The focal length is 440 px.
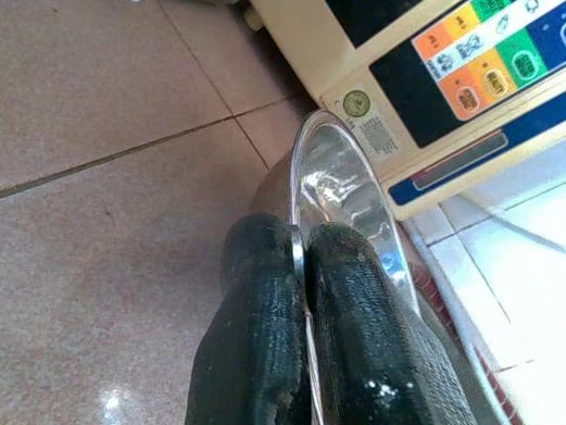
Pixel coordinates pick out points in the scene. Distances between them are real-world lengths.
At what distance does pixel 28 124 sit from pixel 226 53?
0.579 feet

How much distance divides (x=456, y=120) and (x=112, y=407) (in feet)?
0.934

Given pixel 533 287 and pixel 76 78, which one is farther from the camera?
pixel 533 287

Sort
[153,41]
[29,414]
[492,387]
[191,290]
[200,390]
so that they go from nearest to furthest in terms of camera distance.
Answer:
1. [200,390]
2. [29,414]
3. [191,290]
4. [153,41]
5. [492,387]

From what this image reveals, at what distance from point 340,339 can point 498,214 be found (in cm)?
48.5

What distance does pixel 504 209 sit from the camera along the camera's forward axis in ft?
1.600

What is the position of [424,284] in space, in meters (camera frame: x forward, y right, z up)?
(0.447, 0.144, -0.074)

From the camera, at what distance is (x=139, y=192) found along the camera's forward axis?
0.161m

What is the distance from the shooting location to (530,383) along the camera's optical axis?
55.4 centimetres

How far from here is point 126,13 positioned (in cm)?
20.8

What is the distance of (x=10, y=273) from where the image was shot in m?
0.108

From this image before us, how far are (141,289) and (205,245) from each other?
4.2cm

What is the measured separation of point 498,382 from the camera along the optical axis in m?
0.488

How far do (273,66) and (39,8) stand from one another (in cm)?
20.7

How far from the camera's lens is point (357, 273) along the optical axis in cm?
7.4

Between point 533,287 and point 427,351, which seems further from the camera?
point 533,287

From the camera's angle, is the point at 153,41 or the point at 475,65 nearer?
the point at 153,41

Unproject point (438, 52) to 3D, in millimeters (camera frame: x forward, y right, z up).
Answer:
(296, 105, 108)

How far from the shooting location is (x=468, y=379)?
469 mm

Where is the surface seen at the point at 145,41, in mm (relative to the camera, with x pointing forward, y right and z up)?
(212, -68, 84)

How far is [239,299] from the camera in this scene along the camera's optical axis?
0.069 meters

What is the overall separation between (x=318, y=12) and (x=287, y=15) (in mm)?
23

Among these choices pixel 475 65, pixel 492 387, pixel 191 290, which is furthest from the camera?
pixel 492 387
